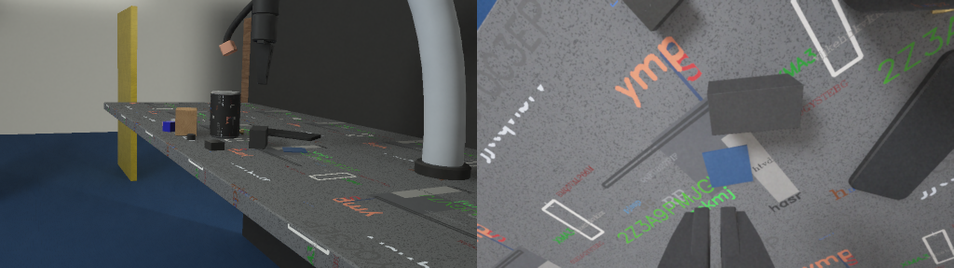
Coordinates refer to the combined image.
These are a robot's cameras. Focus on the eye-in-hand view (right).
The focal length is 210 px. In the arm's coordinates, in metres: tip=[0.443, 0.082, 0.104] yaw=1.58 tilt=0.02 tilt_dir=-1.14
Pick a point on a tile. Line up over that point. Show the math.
Tile: pixel (728, 166)
Where the gripper would land: (715, 122)
Error right in the picture: about 0.013 m
Error up in the picture: about -0.071 m
Picture right, in the arm's axes = (cos(yaw), sin(yaw)) = (cos(1.58), sin(1.58)) = (-0.009, 1.000)
Picture up, in the arm's axes = (-sin(yaw), cos(yaw)) = (-1.000, -0.009)
Move = error right * picture right + error up * picture up = 0.013 * (-0.009, 1.000) + (-0.071) * (-1.000, -0.009) = (0.071, 0.014) m
New position = tip + move = (0.443, 0.082) + (0.071, 0.014) = (0.514, 0.096) m
Distance to move = sqrt(0.071^2 + 0.014^2) = 0.072 m
Lined up before moving (within 0.02 m)? 0.072 >= 0.02, so no
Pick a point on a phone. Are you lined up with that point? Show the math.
Phone: pixel (912, 137)
Where the gripper would land: (715, 122)
Error right in the picture: about 0.195 m
Error up in the picture: about -0.034 m
Picture right, in the arm's axes = (cos(yaw), sin(yaw)) = (cos(1.58), sin(1.58)) = (-0.009, 1.000)
Picture up, in the arm's axes = (-sin(yaw), cos(yaw)) = (-1.000, -0.009)
Move = error right * picture right + error up * picture up = 0.195 * (-0.009, 1.000) + (-0.034) * (-1.000, -0.009) = (0.032, 0.195) m
New position = tip + move = (0.443, 0.082) + (0.032, 0.195) = (0.475, 0.277) m
Distance to move = sqrt(0.032^2 + 0.195^2) = 0.198 m
Lined up (within 0.02 m)? 0.198 >= 0.02, so no
